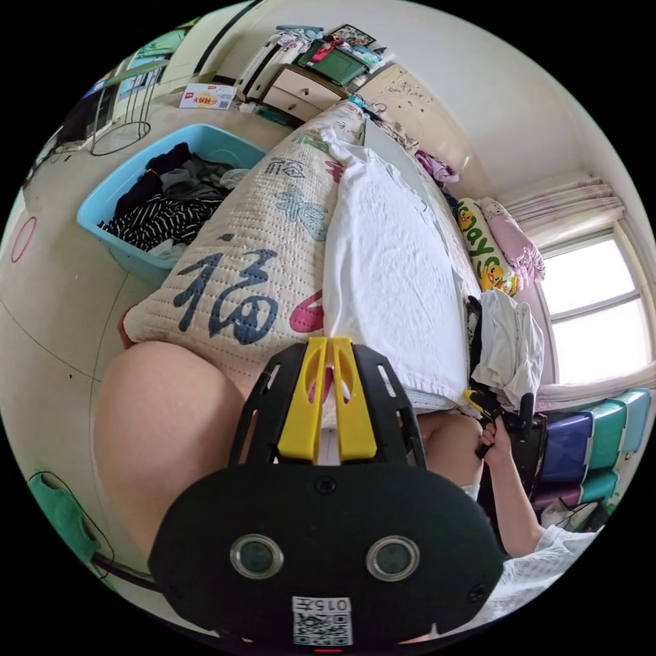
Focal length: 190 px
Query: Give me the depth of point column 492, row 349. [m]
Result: 0.531 meters
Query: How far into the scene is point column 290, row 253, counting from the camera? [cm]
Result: 20.5 centimeters
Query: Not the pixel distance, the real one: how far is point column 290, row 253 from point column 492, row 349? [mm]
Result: 707 millimeters
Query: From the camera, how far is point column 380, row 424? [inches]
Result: 2.7 inches
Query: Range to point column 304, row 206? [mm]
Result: 241 millimeters
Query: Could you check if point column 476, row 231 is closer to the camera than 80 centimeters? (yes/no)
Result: no
